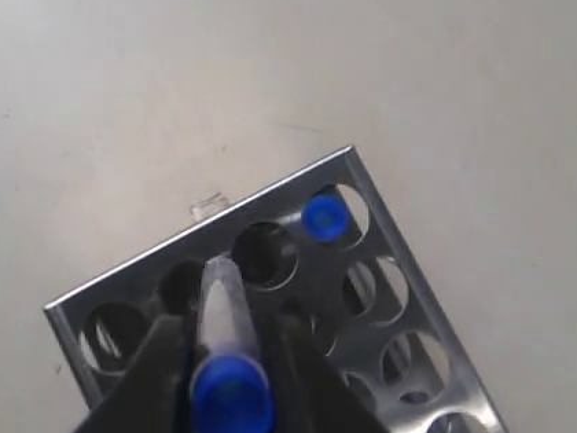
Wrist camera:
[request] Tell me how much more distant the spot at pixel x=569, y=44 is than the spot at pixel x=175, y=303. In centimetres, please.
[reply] 12.0 centimeters
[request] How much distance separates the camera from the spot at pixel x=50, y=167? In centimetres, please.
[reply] 29.0 centimeters
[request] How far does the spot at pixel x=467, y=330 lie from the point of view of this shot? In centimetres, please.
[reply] 30.8 centimeters
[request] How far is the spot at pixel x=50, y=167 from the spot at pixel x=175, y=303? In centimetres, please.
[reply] 11.7 centimeters
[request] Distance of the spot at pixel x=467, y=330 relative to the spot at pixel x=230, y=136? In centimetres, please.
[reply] 13.5 centimeters
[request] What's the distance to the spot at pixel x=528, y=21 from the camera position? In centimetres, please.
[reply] 32.7 centimeters
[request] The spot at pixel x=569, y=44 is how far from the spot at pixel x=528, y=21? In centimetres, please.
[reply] 2.2 centimeters
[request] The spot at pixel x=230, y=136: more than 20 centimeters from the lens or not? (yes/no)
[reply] Yes
